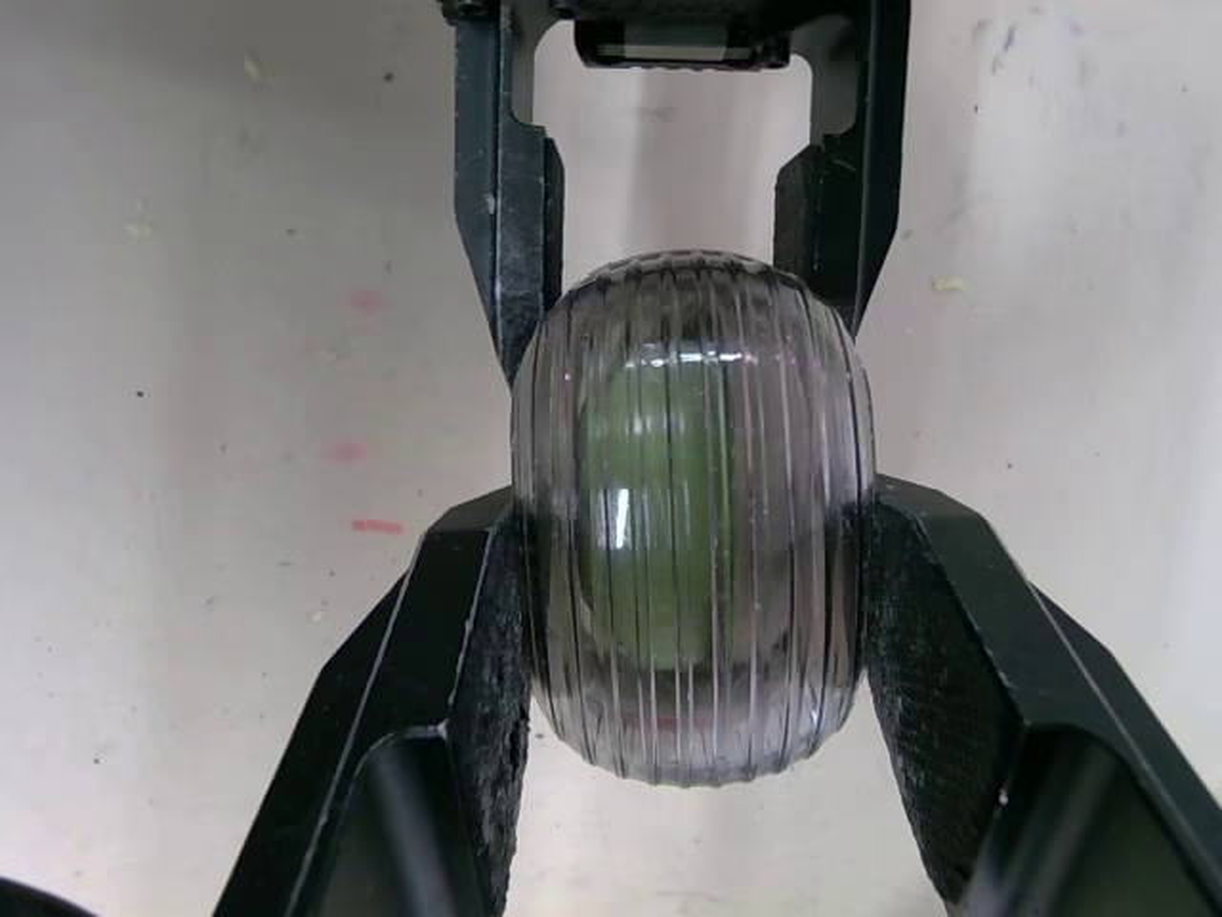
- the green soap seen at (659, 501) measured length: 3.4 centimetres
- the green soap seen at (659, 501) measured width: 1.6 centimetres
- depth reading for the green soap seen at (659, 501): 8.1 centimetres
